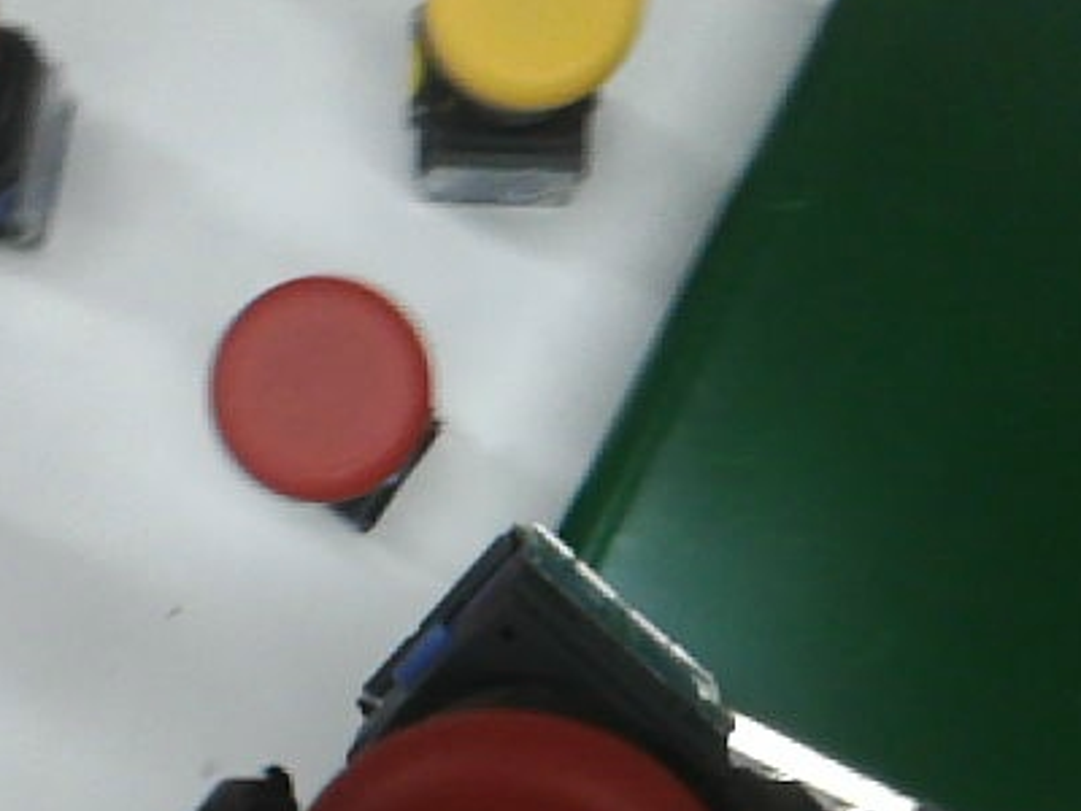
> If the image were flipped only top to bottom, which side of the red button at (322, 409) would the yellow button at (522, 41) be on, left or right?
right
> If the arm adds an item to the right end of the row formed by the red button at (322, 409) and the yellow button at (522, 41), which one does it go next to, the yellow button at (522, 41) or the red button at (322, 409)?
the yellow button
